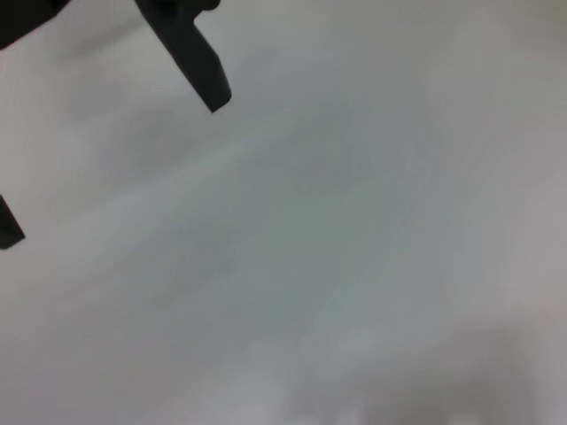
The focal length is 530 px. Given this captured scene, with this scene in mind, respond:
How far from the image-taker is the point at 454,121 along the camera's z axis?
0.794 feet

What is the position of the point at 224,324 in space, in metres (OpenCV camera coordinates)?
(-0.028, 0.048, 0.233)

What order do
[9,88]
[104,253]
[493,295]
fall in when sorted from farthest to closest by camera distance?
1. [9,88]
2. [104,253]
3. [493,295]

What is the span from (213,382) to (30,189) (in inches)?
5.32

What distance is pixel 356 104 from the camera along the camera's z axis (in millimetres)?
253

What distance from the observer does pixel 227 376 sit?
0.23 meters

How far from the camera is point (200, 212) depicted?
0.25 metres

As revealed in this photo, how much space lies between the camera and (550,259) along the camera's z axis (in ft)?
0.71

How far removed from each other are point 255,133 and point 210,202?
0.04 m

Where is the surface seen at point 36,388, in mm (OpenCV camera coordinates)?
(-111, 77, 239)

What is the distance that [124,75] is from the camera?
281 millimetres

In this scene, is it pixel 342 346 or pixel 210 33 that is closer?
pixel 342 346

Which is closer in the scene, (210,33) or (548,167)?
(548,167)

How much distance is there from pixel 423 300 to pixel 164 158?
0.454ft

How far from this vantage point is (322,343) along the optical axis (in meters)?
0.22

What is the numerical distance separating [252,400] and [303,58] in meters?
0.16

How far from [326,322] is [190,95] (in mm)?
132

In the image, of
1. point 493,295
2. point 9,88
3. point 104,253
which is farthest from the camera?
point 9,88

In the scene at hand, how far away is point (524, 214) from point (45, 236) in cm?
21.8

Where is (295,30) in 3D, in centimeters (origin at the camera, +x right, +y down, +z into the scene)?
(0.3, -9.2, 27.1)

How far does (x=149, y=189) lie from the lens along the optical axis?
0.849ft

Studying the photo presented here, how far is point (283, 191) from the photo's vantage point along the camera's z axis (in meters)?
0.25

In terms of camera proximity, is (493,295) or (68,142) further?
(68,142)
